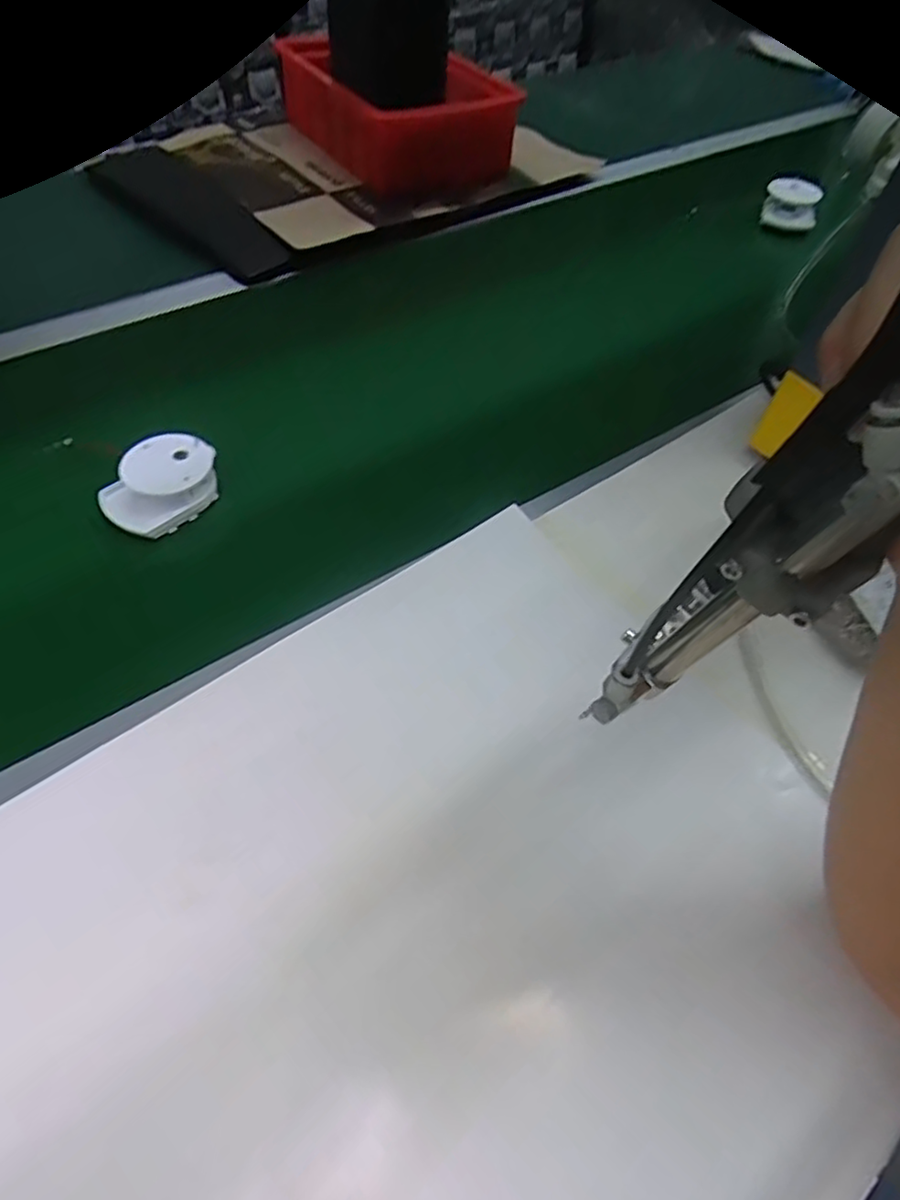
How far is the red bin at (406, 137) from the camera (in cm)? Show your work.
Endpoints: (284, 106), (514, 139)
True size ~ 30.4 cm
Size in the image = sqrt((514 - 284)**2 + (139 - 106)**2) = 232 px
Focal length ~ 690 px
Depth = focal length * true size / size in the image = 690 * 30.4 / 232 = 90.4 cm
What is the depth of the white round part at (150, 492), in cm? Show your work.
Endpoints: (97, 493), (218, 493)
True size ~ 9.2 cm
Size in the image = 218 - 97 = 121 px
Depth = focal length * true size / size in the image = 690 * 9.2 / 121 = 52.5 cm
